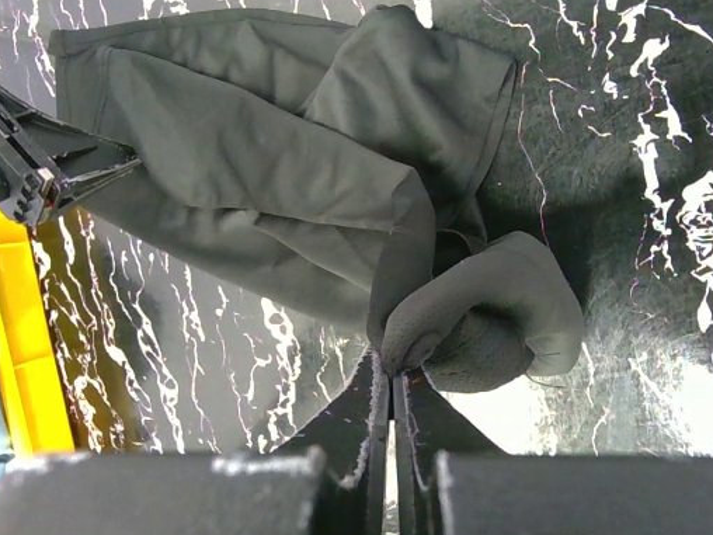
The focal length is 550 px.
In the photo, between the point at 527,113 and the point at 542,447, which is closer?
the point at 527,113

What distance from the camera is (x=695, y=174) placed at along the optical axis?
0.28 m

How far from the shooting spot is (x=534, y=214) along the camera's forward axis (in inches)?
12.79

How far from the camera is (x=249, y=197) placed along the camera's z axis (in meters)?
0.41

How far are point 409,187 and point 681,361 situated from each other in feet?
0.61

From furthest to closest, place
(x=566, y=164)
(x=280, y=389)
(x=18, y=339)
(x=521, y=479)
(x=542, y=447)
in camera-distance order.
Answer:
(x=18, y=339)
(x=280, y=389)
(x=542, y=447)
(x=566, y=164)
(x=521, y=479)

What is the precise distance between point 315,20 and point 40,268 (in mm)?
420

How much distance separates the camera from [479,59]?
12.85 inches

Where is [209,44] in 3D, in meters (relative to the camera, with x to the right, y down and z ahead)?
(-0.112, -0.172, 0.437)

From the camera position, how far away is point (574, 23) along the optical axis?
298 mm

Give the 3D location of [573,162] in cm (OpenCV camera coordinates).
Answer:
(12.5, -6.1, 30.9)

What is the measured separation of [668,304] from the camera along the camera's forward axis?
11.50 inches

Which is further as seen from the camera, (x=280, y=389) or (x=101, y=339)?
(x=101, y=339)

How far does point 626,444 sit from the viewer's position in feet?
1.03

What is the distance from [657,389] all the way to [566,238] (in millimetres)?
102

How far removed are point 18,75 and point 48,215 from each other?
0.23m

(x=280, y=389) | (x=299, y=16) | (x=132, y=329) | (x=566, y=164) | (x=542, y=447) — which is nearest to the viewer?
(x=566, y=164)

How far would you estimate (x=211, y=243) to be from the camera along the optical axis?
1.500 feet

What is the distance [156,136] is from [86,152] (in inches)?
2.12

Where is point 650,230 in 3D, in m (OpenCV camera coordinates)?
(0.162, -0.020, 0.292)

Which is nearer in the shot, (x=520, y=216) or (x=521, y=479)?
(x=521, y=479)

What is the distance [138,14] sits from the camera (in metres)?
0.47

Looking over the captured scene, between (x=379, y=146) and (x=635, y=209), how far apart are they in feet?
0.52
